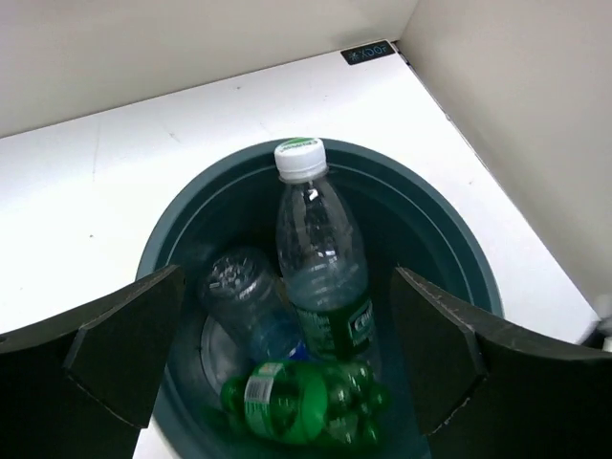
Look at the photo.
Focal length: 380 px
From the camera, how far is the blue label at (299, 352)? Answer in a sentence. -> The depth of the blue label at (299, 352) is 292 millimetres.
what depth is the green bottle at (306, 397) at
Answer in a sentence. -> The distance from the camera to the green bottle at (306, 397) is 233 millimetres.
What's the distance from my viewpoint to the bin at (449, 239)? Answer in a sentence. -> The bin at (449, 239) has a depth from the camera of 290 millimetres.
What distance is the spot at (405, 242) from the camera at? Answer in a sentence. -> Measured from the camera, the spot at (405, 242) is 328 millimetres away.
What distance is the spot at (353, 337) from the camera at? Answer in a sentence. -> Along the camera's viewing axis, the spot at (353, 337) is 261 millimetres out.
